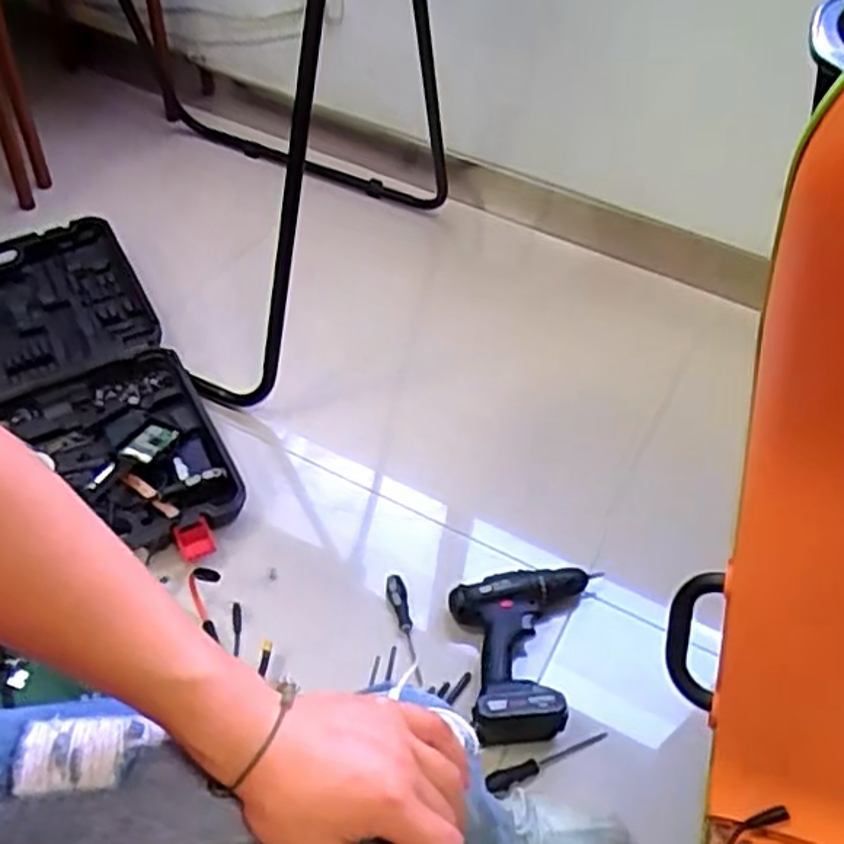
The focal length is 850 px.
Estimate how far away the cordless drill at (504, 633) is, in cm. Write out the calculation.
Edges: (519, 569), (519, 744)
Actual size ≈ 20.8 cm
Apparent size = 744 − 569 = 175 px
Distance from the camera = focal length × actual size / apparent size = 850 × 20.8 / 175 = 101.0 cm
